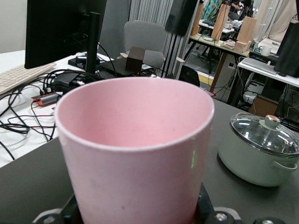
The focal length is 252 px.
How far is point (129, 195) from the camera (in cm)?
9.1
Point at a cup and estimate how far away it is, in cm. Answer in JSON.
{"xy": [137, 158], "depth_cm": 8.2}
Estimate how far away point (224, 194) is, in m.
0.713
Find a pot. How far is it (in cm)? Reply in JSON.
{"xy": [259, 155], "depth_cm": 71.5}
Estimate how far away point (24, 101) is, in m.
0.913
